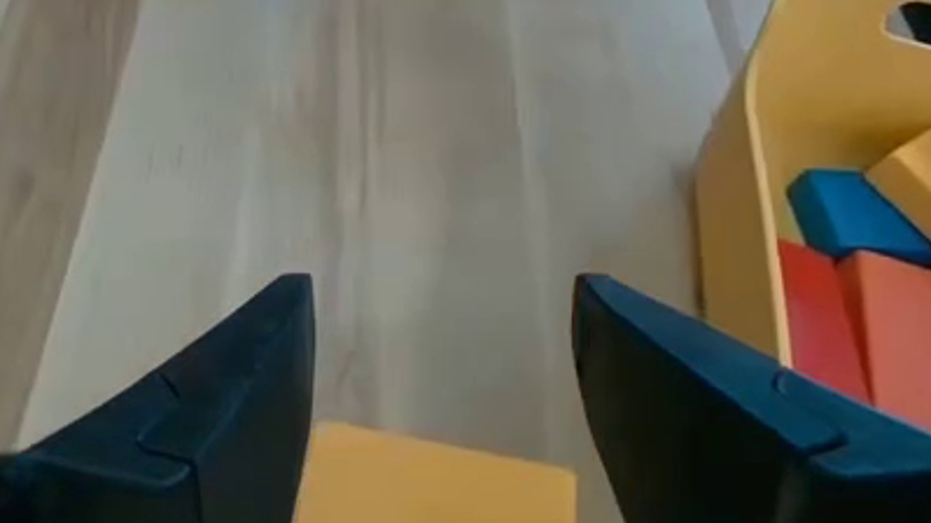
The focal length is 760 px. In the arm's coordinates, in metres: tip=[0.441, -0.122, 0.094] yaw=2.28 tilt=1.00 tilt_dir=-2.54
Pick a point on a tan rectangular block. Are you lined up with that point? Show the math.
Tan rectangular block: at (428, 505)
Where the gripper would land if it went straight down: (375, 450)
Error right in the image ≈ 0.011 m
Error up in the image ≈ -0.011 m
Image right, in the arm's axes = (cos(yaw), sin(yaw)) = (cos(2.28), sin(2.28)) = (-0.651, 0.759)
Image up, in the arm's axes = (-sin(yaw), cos(yaw)) = (-0.759, -0.651)
Move = error right × image right + error up × image up = 0.011 × (-0.651, 0.759) + (-0.011) × (-0.759, -0.651) = (0.001, 0.016) m
Goal = tip + move = (0.441, -0.122) + (0.001, 0.016) = (0.442, -0.106) m
Length of the move = √(0.001² + 0.016²) = 0.016 m
Lined up (within 0.02 m)? 0.016 < 0.02, so yes
